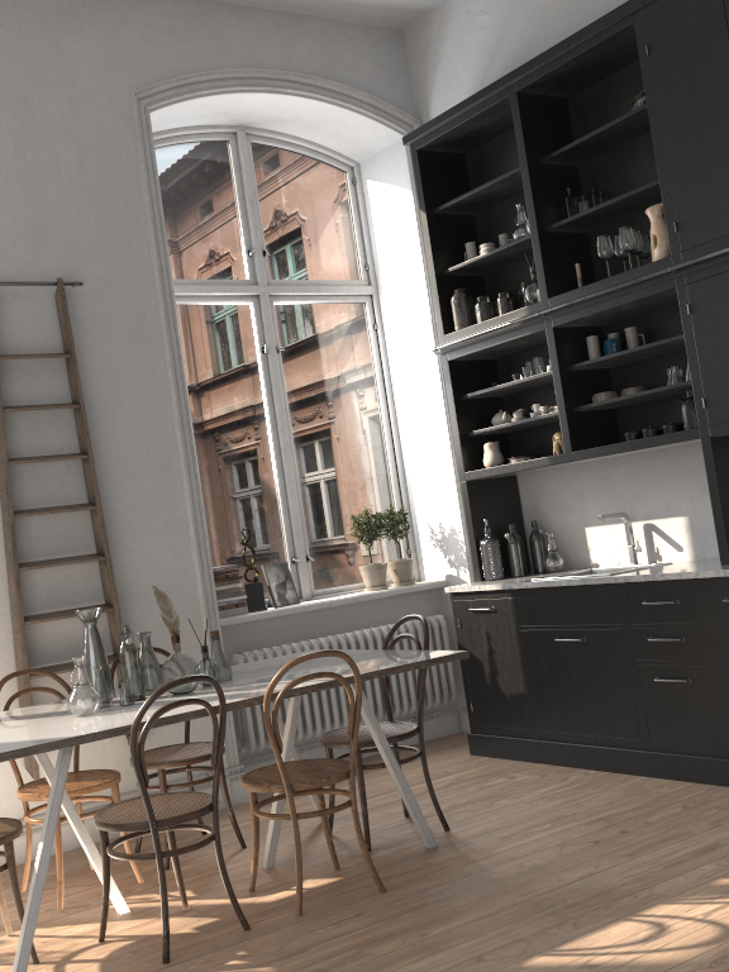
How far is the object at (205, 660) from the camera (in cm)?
465.1
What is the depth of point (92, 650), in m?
4.477
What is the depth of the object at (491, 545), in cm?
635.8
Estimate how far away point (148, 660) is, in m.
4.557
